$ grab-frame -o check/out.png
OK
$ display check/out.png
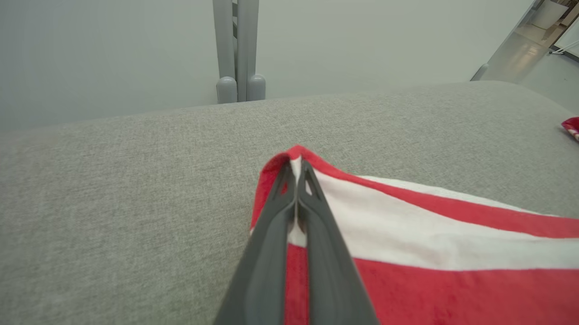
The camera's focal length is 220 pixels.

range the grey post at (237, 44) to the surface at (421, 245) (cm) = 46.0
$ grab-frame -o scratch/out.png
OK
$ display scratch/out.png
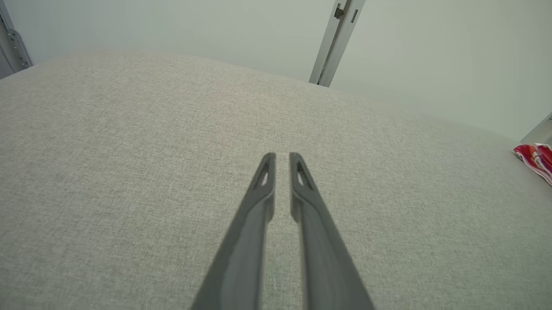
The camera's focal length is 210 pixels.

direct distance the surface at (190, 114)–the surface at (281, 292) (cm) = 20.6
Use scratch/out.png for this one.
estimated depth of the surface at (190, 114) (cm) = 24.9
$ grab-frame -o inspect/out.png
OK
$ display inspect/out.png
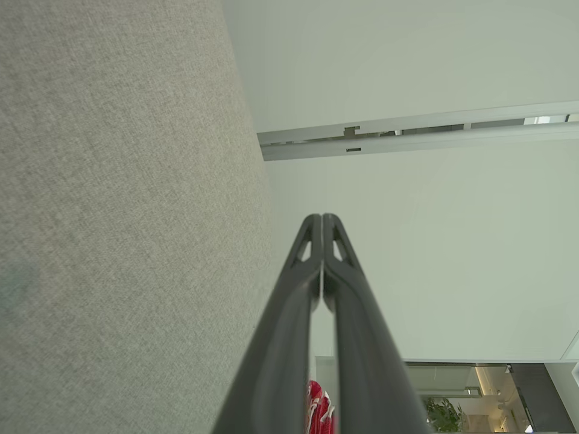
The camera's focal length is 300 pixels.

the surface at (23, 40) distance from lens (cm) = 12.3
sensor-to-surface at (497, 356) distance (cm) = 100.9
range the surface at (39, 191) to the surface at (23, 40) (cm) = 6.4
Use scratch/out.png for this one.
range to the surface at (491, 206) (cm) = 24.8
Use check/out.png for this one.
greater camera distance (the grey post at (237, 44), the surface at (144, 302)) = grey post at (237, 44)
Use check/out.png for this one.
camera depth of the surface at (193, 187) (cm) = 13.2
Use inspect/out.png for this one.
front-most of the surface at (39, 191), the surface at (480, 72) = surface at (39, 191)
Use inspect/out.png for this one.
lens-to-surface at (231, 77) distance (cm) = 31.1
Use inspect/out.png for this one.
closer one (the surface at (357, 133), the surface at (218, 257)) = surface at (218, 257)
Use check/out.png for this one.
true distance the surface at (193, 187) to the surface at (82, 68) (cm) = 38.8
